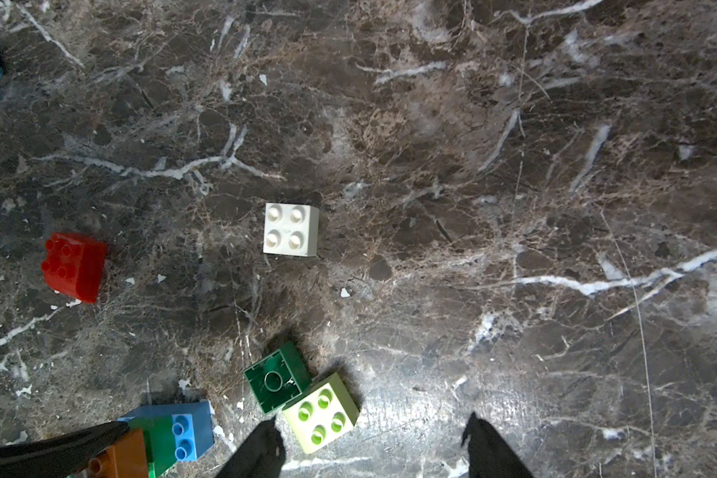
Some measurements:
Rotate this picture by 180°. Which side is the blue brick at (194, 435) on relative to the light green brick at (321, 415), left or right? Right.
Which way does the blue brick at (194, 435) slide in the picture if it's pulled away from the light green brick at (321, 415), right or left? Left.
